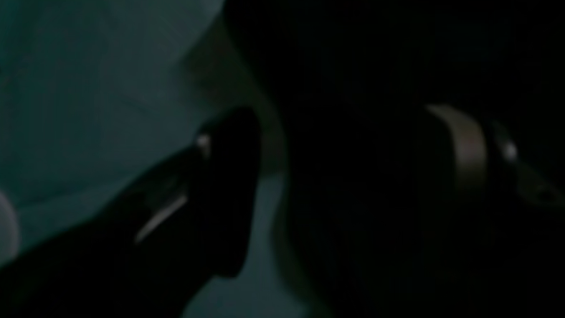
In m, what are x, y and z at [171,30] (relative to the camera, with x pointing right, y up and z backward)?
(-0.067, 0.080, -0.263)

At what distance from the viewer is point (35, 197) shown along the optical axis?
0.896 ft

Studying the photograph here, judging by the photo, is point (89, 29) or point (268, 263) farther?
point (89, 29)

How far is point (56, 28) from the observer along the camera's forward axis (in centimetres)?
28.9

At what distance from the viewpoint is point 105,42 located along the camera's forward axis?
0.276 m

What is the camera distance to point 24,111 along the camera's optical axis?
286mm

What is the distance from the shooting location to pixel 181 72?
25.6cm

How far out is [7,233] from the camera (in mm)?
269

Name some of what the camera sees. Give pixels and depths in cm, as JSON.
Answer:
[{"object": "black t-shirt", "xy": [530, 18], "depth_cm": 18.3}]

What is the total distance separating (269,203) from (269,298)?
0.173 ft

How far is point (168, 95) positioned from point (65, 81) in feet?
0.242

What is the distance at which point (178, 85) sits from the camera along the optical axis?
25.5 cm

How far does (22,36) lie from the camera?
0.973 feet

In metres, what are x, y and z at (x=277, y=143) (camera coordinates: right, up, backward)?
(-0.001, 0.009, -0.230)

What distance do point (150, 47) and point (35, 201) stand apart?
0.120m

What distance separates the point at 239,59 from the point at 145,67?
6.2cm

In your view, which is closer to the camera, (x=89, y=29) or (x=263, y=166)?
(x=263, y=166)
